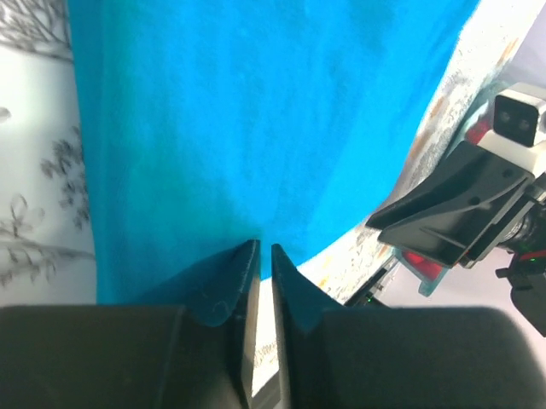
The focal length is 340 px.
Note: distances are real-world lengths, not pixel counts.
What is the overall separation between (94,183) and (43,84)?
2.4cm

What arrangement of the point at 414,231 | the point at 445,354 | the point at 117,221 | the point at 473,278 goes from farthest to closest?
the point at 473,278, the point at 414,231, the point at 117,221, the point at 445,354

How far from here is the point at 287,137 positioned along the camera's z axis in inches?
4.98

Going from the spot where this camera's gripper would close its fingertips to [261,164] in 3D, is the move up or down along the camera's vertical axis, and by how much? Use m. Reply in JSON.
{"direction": "up", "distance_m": 0.034}

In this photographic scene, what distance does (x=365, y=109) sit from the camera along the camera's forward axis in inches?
6.42

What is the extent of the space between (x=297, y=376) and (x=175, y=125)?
64 millimetres

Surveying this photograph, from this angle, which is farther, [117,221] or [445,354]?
[117,221]

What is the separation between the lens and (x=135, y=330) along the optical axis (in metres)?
0.032

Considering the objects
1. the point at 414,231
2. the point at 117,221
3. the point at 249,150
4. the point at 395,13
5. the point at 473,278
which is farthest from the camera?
the point at 473,278

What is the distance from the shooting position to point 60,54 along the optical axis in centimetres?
6.2

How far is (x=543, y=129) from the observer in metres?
0.266

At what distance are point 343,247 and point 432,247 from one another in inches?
3.04

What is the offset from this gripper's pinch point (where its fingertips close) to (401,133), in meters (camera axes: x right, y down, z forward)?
(0.092, -0.068, 0.073)

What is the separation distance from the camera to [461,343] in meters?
0.030

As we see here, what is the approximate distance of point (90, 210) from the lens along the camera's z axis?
0.083m

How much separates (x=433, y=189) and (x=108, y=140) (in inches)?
11.13

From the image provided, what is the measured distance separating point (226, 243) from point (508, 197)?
0.251 meters

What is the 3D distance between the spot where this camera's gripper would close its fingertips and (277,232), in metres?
0.013

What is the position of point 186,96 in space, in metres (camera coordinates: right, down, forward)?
(-0.020, -0.028, 0.084)

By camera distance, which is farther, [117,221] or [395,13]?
[395,13]

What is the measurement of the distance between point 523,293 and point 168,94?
0.390 metres

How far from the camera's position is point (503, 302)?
2.231 feet

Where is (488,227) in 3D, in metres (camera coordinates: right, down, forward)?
(0.187, 0.016, 0.278)

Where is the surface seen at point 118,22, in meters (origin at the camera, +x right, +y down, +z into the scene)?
(-0.028, -0.035, 0.063)

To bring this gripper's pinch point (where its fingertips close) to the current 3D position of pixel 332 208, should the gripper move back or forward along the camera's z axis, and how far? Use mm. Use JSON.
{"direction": "forward", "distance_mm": 46}

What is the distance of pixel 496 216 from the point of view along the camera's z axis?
0.890ft
